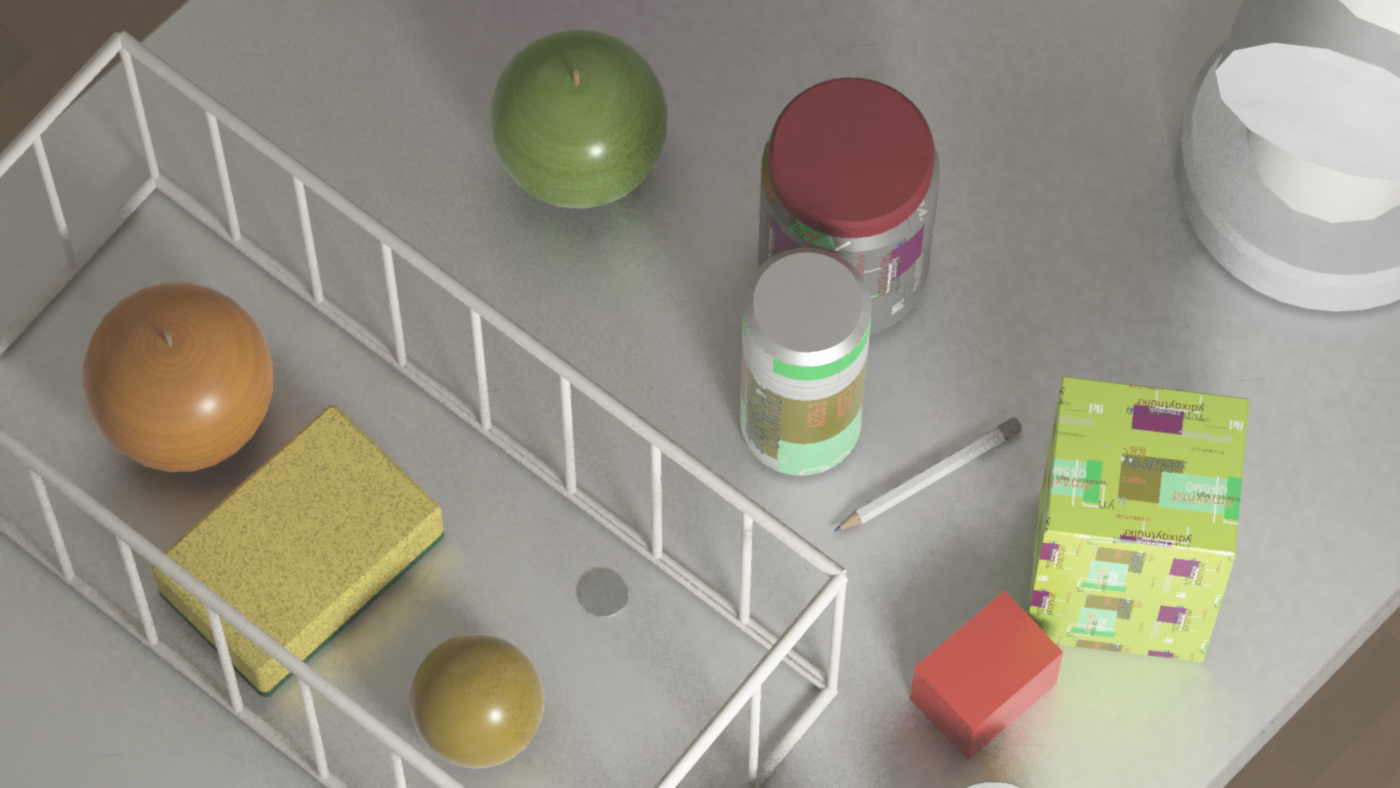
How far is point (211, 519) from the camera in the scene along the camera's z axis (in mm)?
2079

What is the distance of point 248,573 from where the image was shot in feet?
6.79

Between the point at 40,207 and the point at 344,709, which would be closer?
the point at 344,709

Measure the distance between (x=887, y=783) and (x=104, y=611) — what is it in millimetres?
344

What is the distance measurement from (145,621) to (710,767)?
0.811ft

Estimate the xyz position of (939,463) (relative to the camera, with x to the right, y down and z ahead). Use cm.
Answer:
(10.4, 3.0, 211.8)

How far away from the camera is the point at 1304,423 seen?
83.97 inches

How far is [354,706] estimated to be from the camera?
1.93m

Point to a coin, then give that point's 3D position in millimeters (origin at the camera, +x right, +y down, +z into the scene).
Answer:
(603, 594), at (-42, 86, 2100)

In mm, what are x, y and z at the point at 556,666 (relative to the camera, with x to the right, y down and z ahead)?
(-62, 117, 2090)

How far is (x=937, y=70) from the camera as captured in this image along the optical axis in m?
2.20

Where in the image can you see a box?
(1137, 517)

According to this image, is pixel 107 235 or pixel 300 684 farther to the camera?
pixel 107 235

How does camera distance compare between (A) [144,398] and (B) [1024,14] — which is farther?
(B) [1024,14]

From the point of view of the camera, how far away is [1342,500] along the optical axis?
2120mm

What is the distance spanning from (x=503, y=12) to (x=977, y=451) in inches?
11.83

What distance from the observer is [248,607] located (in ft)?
6.77

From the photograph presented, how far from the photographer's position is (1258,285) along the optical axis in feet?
7.04

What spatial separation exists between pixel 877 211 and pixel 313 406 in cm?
27.4
